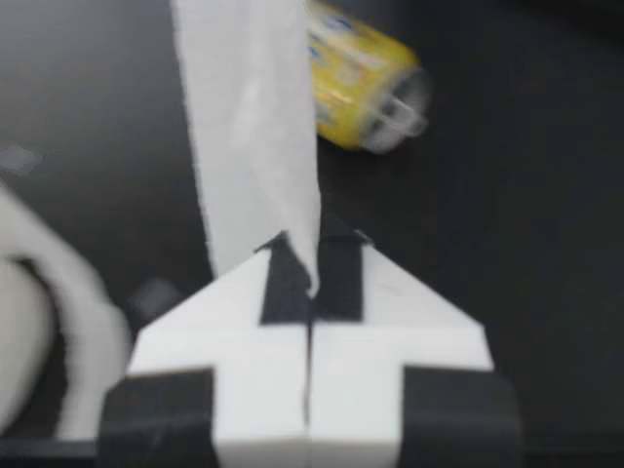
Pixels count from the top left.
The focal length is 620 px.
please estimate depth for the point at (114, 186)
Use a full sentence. The camera sees the point at (114, 186) at a depth of 40.0 centimeters.
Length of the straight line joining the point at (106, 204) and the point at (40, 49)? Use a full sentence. Measured point to point, the point at (106, 204) and the point at (40, 49) are 18.9 centimeters apart.
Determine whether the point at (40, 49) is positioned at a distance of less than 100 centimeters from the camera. yes
